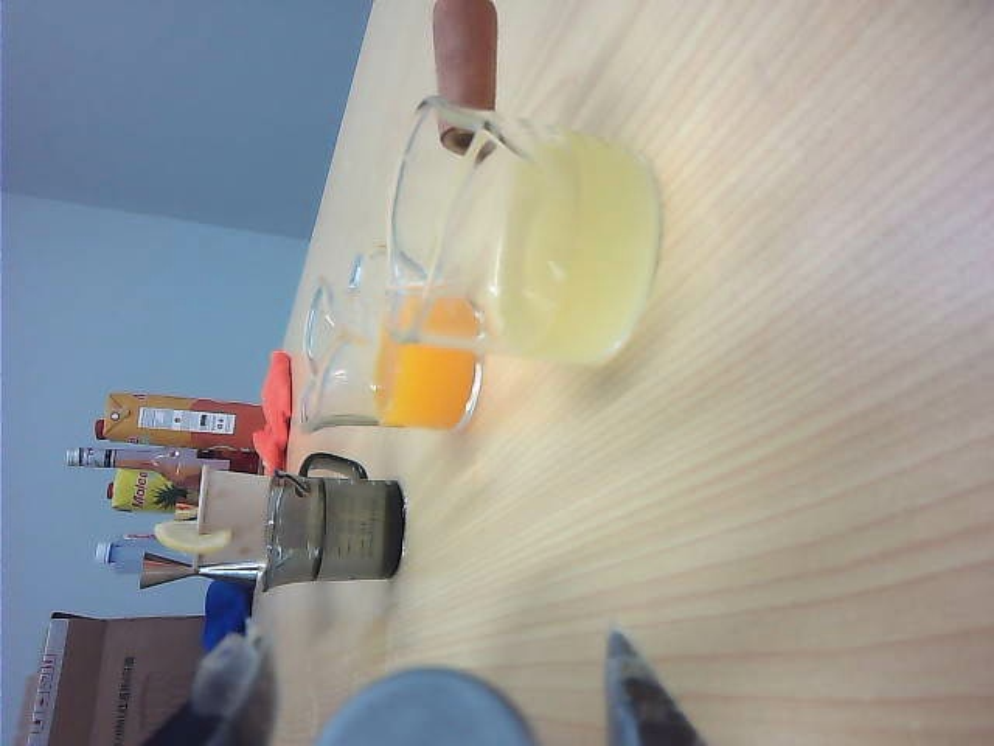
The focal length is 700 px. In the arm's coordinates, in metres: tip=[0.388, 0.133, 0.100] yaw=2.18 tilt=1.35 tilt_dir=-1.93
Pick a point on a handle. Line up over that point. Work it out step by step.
Handle: pixel (463, 24)
Where the gripper would land: (812, 657)
Gap right in the picture ~ -0.042 m
Gap up in the picture ~ 0.161 m
Picture right, in the arm's axes = (cos(yaw), sin(yaw)) = (cos(2.18), sin(2.18)) = (-0.572, 0.820)
Picture up, in the arm's axes = (-sin(yaw), cos(yaw)) = (-0.820, -0.572)
Move = gap right * picture right + gap up * picture up = -0.042 * (-0.572, 0.820) + 0.161 * (-0.820, -0.572) = (-0.108, -0.127) m
Target = tip + move = (0.388, 0.133) + (-0.108, -0.127) = (0.280, 0.006) m
Distance to move = sqrt((-0.108)**2 + (-0.127)**2) = 0.167 m
Lined up before moving (within 0.02 m)? 0.167 >= 0.02, so no
